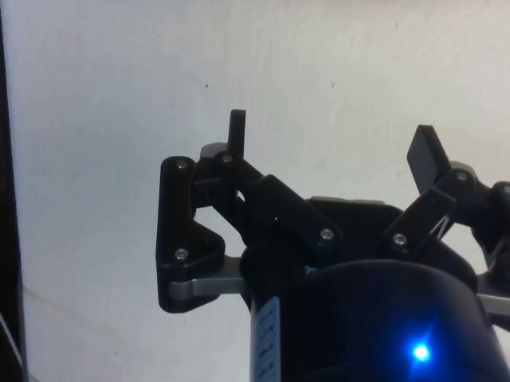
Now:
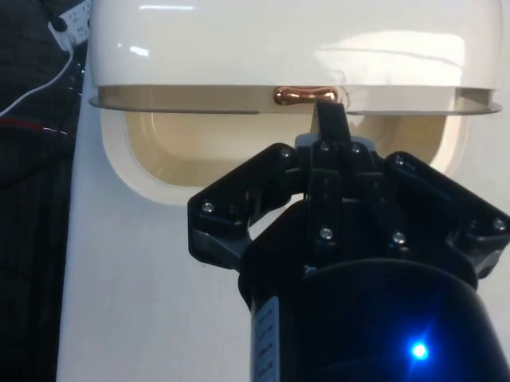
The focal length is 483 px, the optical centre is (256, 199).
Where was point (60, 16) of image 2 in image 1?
out of view
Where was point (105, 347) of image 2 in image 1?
[77, 189]
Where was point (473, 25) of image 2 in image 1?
out of view
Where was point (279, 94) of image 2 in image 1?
out of view
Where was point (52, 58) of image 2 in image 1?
out of view
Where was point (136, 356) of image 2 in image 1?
[120, 202]
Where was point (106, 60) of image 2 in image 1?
out of view
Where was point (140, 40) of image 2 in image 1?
out of view
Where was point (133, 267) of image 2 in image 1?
[104, 81]
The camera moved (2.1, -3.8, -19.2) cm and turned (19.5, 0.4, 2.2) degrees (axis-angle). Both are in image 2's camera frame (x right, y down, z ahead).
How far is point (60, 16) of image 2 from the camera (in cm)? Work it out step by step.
Match in image 1: out of view, so can't triangulate
Estimated depth ~ 127.4 cm
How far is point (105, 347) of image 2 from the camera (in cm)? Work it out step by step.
Match in image 1: (77, 189)
Lens distortion: small
Without the rotation = (77, 189) rotated by (-19.5, -0.4, -2.2) degrees = (66, 367)
Parallax in x = 66 - 105 = -39 px
Pixels from centre = 66 - 256 = -190 px
Depth = (focal length * move right - pixels from centre * move ahead) / parallax = (483 * 2.1 - (-190) * (-19.2)) / (-39) = (1014.3 - 3648) / (-39) = -2633.7 / (-39) = 67.5 cm
